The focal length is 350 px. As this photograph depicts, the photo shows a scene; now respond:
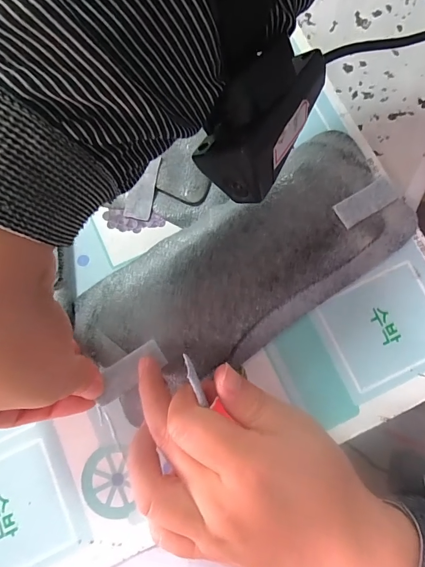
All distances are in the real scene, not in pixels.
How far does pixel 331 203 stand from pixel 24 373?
0.659 ft

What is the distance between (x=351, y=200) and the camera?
0.238m

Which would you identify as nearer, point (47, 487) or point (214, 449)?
point (214, 449)

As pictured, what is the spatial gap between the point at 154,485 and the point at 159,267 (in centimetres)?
12.5

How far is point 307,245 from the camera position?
23.0 centimetres

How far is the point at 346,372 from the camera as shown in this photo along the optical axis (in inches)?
8.90

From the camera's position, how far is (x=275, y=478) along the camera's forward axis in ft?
0.527

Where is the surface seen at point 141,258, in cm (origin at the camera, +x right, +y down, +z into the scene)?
(-4.7, -1.6, 24.0)

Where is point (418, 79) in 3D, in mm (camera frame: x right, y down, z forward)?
(157, -155, 266)

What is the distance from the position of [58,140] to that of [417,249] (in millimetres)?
226

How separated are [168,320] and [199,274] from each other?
0.115 feet

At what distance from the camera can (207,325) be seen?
0.223 meters

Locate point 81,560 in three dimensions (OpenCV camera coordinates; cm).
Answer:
(-7.5, 15.9, 20.5)

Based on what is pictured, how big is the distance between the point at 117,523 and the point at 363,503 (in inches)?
5.52

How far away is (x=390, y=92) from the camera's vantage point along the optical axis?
26.3 centimetres

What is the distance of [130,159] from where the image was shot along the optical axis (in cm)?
12.7

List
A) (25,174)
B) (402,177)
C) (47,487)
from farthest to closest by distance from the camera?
(402,177), (47,487), (25,174)

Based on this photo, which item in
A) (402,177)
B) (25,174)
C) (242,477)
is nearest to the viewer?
(25,174)

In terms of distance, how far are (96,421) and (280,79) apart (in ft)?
0.683

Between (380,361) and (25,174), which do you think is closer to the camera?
(25,174)

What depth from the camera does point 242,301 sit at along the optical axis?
223 millimetres

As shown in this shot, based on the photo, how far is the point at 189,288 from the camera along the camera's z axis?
0.227 m

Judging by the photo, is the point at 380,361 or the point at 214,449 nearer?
the point at 214,449
